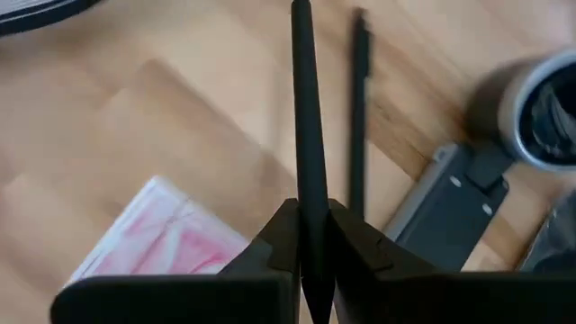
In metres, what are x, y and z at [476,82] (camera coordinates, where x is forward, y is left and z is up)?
(0.197, -0.129, 0.055)

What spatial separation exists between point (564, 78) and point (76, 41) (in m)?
0.247

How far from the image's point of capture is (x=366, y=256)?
64mm

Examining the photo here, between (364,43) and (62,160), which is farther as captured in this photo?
(364,43)

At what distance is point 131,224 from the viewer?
13.4 cm

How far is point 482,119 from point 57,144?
9.38 inches

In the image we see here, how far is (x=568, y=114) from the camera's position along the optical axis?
0.461 feet

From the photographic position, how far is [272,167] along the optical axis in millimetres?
167

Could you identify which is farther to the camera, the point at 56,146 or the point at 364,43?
the point at 364,43

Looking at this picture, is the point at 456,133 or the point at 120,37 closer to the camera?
the point at 120,37

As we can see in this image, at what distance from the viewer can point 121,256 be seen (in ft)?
0.432

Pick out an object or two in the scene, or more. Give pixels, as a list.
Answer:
- slim black pen [306, 117]

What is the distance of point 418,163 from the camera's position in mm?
183

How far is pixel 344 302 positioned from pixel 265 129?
0.369 feet

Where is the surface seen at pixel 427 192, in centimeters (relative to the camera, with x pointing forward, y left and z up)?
(16.1, -7.9, -1.6)

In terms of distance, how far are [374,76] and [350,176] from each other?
6.6cm

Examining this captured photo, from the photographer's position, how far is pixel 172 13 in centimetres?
16.7

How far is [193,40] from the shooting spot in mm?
167
